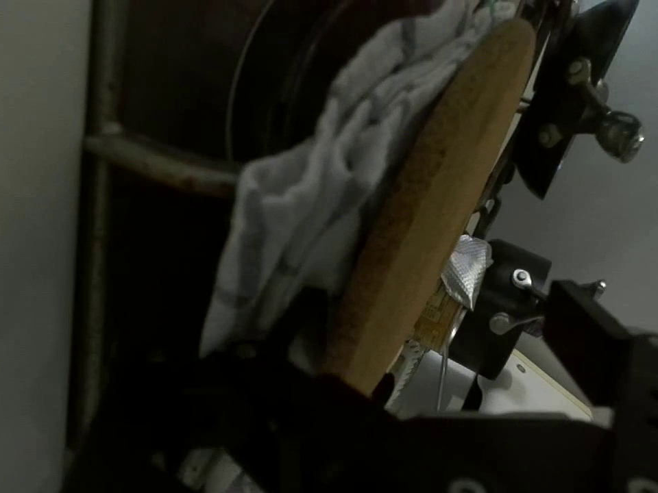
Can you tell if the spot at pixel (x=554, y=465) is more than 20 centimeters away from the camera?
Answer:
No
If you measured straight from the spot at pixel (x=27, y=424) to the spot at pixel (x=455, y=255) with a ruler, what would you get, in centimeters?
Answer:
30.5 centimeters
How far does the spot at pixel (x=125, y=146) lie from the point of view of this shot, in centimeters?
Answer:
10.2 centimeters
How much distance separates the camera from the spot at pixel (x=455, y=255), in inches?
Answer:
14.7 inches
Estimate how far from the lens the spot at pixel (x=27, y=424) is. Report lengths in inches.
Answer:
4.8 inches
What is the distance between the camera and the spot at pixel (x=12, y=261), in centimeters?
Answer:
10.0 centimeters
